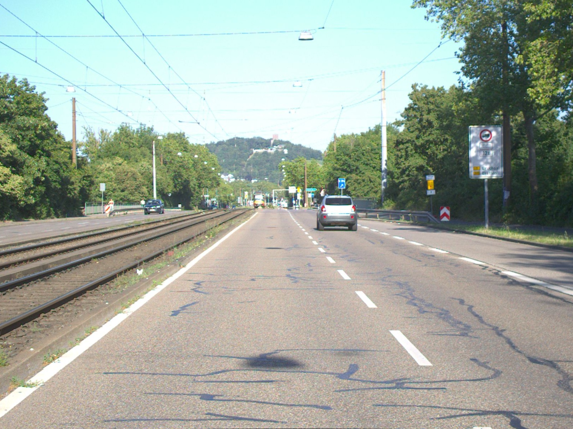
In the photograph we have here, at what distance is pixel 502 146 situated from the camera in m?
55.7

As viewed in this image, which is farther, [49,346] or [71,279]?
[71,279]

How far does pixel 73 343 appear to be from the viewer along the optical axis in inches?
481

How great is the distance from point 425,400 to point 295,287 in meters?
11.9

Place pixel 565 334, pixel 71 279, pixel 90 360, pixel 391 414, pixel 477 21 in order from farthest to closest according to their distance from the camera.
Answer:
pixel 477 21
pixel 71 279
pixel 565 334
pixel 90 360
pixel 391 414

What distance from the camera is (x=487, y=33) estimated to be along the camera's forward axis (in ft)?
202

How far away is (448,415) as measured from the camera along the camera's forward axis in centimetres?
871

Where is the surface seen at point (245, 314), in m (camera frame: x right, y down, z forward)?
(-0.54, 1.33, 16.33)

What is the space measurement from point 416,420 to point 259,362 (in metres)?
3.11

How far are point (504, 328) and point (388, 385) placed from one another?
16.0 ft

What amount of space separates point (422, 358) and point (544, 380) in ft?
5.42

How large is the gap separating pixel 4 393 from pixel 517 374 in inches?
176

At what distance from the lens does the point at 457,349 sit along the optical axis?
12552 mm

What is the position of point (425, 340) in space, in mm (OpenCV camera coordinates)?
(1527, 1373, 13465)

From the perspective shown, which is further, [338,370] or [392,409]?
[338,370]

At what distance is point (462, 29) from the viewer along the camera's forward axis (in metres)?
60.6

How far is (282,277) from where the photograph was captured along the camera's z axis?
78.6 ft

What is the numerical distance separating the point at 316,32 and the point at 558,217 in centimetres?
1999

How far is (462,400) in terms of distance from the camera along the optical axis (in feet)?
30.7

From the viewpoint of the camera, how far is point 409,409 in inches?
355

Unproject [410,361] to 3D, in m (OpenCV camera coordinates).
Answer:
(1.18, 1.39, 11.63)

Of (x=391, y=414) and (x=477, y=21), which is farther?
(x=477, y=21)

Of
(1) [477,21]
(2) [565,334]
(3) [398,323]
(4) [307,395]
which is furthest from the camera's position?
(1) [477,21]
